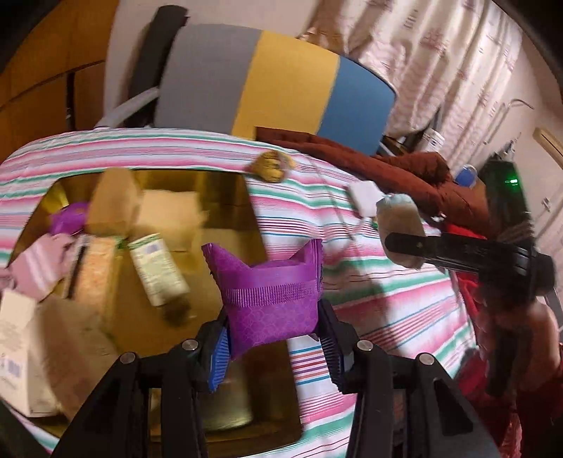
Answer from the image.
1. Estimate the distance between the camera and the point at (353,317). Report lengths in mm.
228mm
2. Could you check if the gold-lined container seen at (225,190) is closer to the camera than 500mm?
Yes
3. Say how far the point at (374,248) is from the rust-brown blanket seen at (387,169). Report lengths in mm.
256mm
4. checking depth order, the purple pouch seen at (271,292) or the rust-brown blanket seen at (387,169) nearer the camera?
The purple pouch
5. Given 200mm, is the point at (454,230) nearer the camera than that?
No
